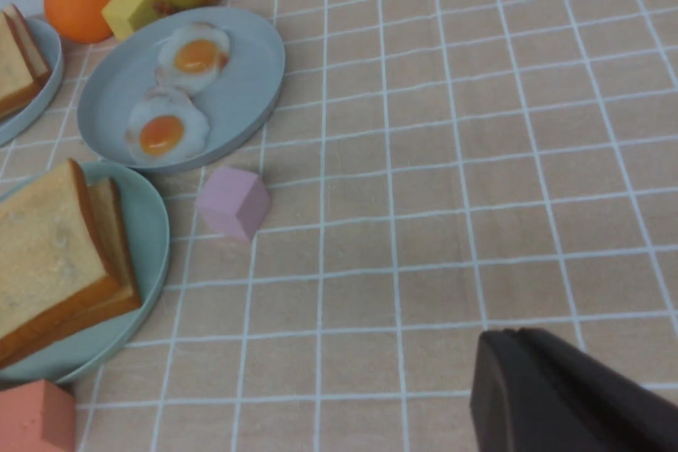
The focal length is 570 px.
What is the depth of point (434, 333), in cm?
33.1
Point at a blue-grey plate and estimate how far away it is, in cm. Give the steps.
Position in the image: (235, 102)
Edges: (85, 141), (282, 42)
Apparent size = √((282 − 85)² + (141 − 42)²) = 220 px
Real size ≈ 18.6 cm
Depth = focal length × real size / apparent size = 570 × 18.6 / 220 = 48.2 cm
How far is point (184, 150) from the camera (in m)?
0.46
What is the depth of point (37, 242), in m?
0.39
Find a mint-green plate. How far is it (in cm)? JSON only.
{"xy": [59, 363], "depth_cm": 38.1}
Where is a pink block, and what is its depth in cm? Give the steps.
Position in the image: (233, 203)
Edges: (218, 232), (249, 171)
Apparent size = √((249 − 218)² + (232 − 171)²) = 68 px
Real size ≈ 4.9 cm
Depth = focal length × real size / apparent size = 570 × 4.9 / 68 = 41.1 cm
